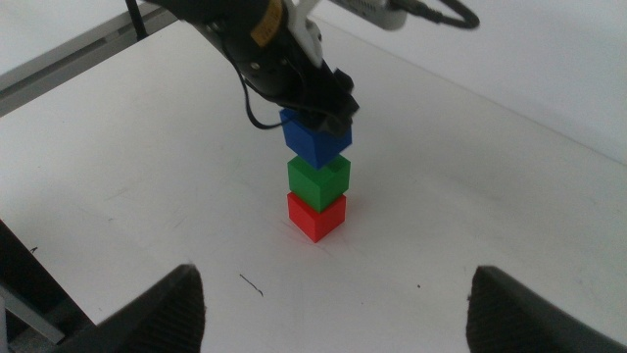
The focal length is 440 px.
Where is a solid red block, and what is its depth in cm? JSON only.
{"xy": [316, 224], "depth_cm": 50.8}
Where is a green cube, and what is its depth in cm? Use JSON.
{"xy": [318, 185], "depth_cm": 46.0}
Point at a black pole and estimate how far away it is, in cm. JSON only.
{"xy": [135, 24], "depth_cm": 86.5}
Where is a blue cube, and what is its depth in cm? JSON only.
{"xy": [316, 146], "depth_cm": 41.6}
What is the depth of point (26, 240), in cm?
53.3
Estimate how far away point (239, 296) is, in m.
0.489
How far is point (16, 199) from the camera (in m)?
0.570
